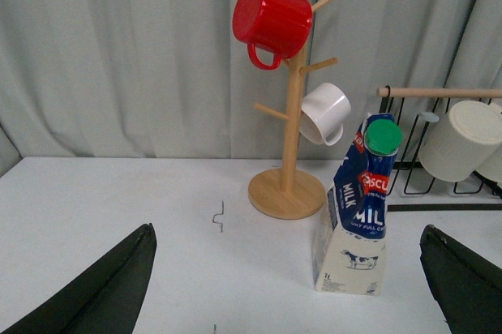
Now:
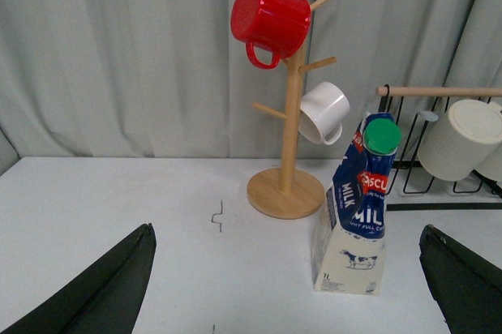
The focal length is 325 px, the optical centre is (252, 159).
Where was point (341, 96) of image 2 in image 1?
[342, 96]
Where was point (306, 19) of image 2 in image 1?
[307, 21]
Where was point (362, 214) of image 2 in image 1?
[364, 214]
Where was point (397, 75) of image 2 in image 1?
[398, 76]
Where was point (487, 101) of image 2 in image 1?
[488, 102]
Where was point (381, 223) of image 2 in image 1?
[382, 223]
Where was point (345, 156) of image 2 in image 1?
[346, 157]
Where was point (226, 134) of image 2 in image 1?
[227, 135]
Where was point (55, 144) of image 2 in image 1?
[57, 144]
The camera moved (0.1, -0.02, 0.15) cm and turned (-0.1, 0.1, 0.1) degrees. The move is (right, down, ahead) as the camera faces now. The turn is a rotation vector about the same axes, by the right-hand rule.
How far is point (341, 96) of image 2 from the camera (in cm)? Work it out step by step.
Same point in image 1: (342, 96)
Lens distortion: small
Without the rotation = (342, 96) rotated by (0.1, -0.1, -0.1) degrees = (341, 95)
Shift in y = 95 - 96 = -1 px, too small to triangulate
Depth by eye ≈ 46.3 cm
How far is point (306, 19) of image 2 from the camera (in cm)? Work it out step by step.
Same point in image 1: (307, 21)
Lens distortion: small
Without the rotation = (307, 21) rotated by (0.1, -0.1, -0.1) degrees = (306, 20)
Shift in y = 20 - 19 = 1 px, too small to triangulate
Depth by eye ≈ 36.2 cm
